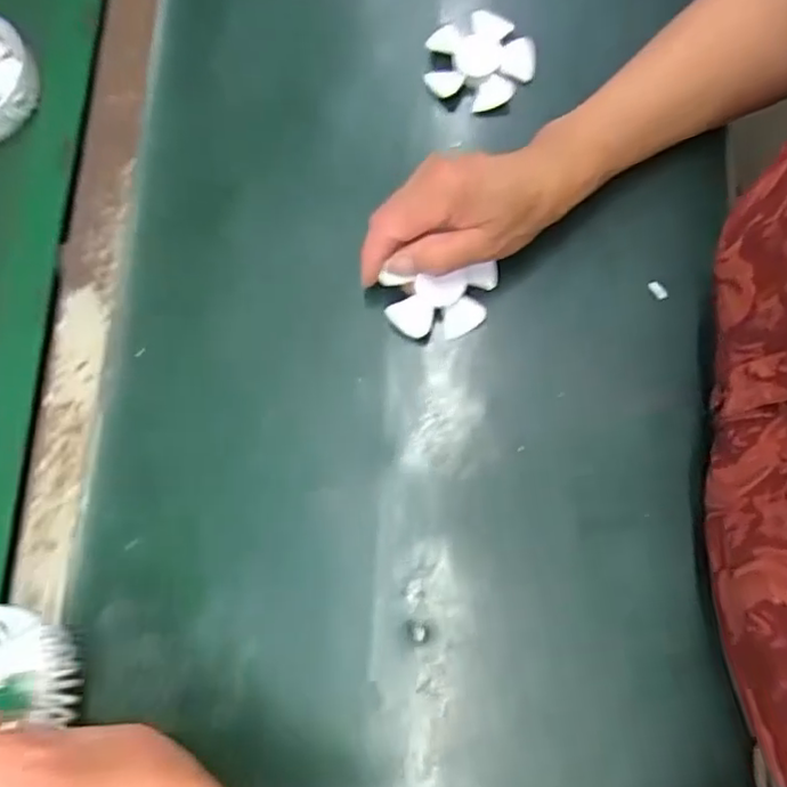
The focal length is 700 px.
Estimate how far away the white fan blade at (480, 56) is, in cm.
48.4
